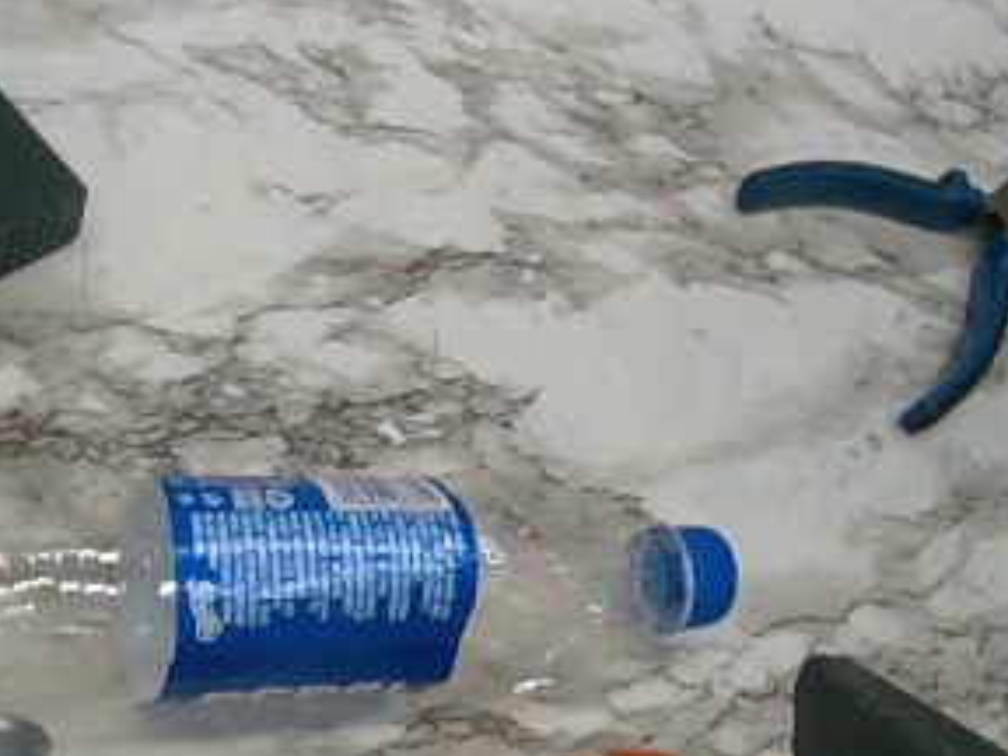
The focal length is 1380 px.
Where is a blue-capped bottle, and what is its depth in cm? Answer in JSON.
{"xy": [414, 586], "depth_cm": 33.2}
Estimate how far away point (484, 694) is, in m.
0.388
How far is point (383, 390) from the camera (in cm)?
42.3
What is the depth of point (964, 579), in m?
0.478
